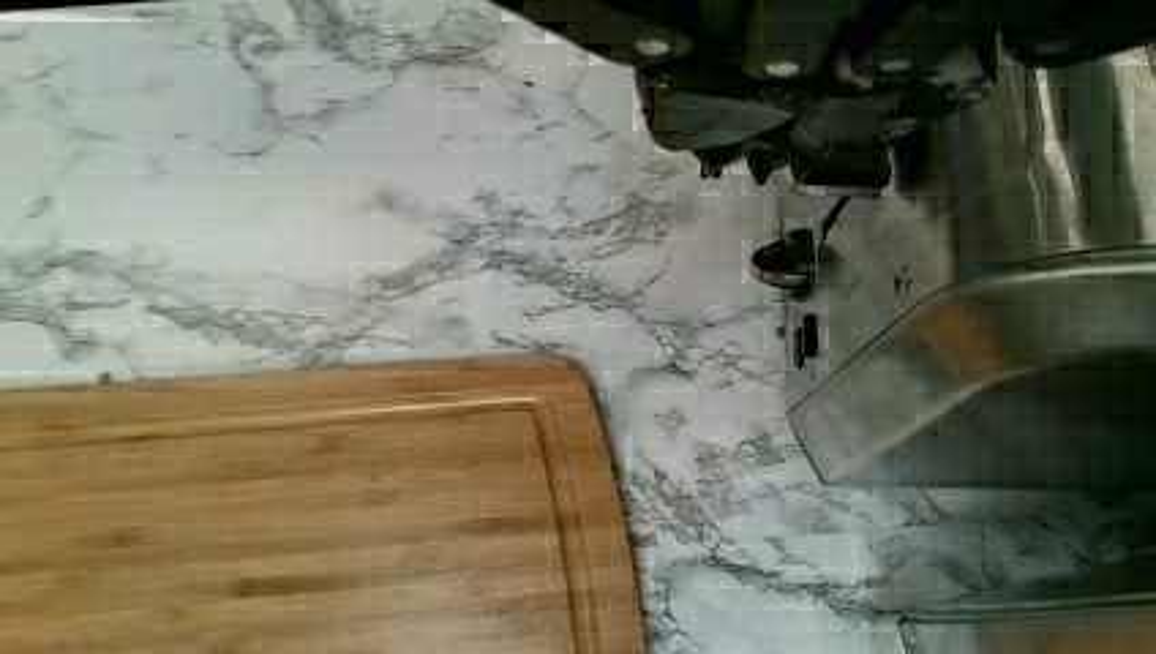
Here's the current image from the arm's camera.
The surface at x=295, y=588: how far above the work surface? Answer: 1.9 centimetres.
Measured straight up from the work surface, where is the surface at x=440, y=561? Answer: 1.8 centimetres.
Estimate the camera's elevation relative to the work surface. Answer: 35.2 centimetres.
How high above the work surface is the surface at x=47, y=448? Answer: 1.9 centimetres.
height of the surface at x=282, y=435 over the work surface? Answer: 1.8 centimetres.
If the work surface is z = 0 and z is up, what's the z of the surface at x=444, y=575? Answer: 1.8 centimetres.
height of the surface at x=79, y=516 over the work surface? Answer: 1.9 centimetres.
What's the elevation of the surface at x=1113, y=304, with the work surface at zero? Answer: 17.8 centimetres.
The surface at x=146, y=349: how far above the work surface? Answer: 0.0 centimetres.
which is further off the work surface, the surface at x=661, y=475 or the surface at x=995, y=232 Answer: The surface at x=995, y=232.
